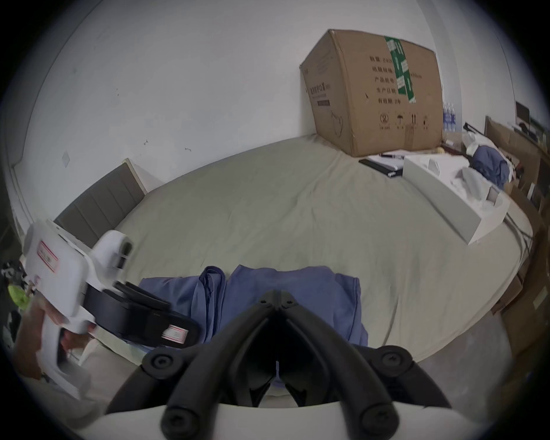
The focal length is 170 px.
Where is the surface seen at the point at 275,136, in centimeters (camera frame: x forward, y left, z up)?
(106.9, -0.5, 58.3)

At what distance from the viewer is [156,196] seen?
0.934 m

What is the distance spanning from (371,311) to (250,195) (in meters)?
0.431

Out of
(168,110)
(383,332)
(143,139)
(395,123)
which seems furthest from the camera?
(143,139)

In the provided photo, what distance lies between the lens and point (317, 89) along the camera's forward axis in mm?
690

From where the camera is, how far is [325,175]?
1.591ft

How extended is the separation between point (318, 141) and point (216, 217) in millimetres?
716

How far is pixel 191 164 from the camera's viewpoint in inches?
45.03

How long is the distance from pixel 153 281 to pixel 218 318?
189 millimetres

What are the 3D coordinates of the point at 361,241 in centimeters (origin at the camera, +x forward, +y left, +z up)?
(26.6, -15.3, -3.8)

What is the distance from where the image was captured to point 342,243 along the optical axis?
0.277 metres

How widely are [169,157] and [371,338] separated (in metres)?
1.486

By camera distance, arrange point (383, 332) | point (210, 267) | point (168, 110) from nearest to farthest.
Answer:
1. point (383, 332)
2. point (210, 267)
3. point (168, 110)

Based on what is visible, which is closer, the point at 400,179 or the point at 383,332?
the point at 383,332

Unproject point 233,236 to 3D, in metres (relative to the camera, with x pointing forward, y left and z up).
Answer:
(0.370, 0.094, -0.038)

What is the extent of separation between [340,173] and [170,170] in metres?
1.283

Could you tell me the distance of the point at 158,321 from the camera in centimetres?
11.5

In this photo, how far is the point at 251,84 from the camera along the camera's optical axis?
847mm

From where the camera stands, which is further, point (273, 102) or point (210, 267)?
point (273, 102)

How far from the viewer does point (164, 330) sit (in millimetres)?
116

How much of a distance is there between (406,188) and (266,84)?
40.32 inches

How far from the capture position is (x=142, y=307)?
109 mm

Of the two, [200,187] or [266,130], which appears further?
[266,130]
